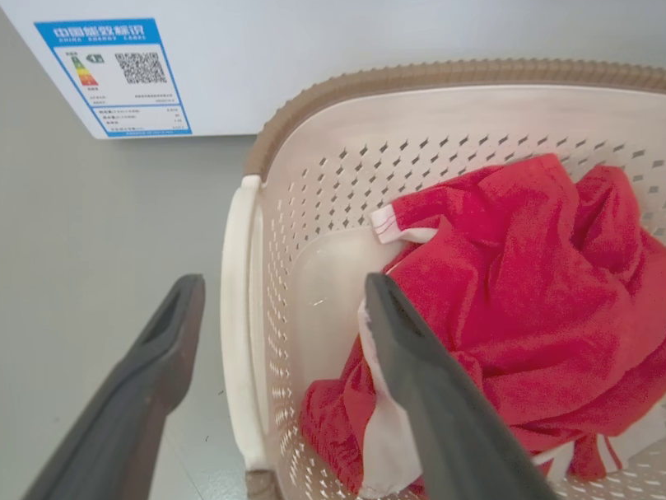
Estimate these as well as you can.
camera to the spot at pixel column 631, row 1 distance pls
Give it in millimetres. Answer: roughly 214 millimetres
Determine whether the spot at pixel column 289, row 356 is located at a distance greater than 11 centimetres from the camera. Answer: yes
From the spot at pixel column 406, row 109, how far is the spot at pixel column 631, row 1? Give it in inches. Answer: roughly 5.2 inches
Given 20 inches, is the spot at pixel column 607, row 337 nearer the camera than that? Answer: yes
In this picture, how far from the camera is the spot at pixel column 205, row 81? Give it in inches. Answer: roughly 9.8 inches
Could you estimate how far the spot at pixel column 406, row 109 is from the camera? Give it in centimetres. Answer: roughly 21.4 centimetres
